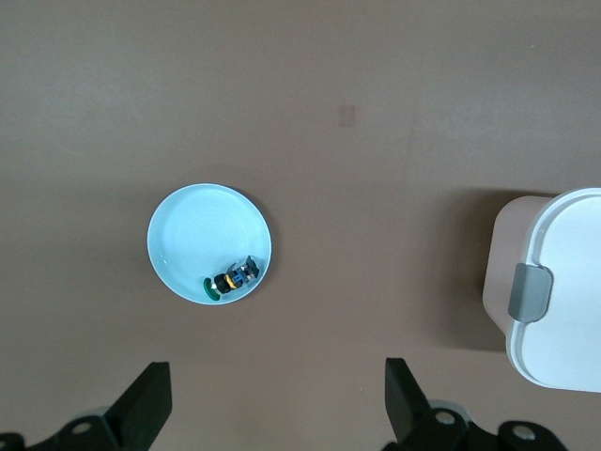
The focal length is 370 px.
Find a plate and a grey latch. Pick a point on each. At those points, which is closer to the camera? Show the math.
Plate: at (205, 227), depth: about 54.8 cm
Grey latch: at (532, 281), depth: about 38.7 cm
Comparison: 38.7 < 54.8
Closer: grey latch
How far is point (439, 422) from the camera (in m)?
0.10
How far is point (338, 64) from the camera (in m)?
0.50
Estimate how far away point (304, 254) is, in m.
0.55
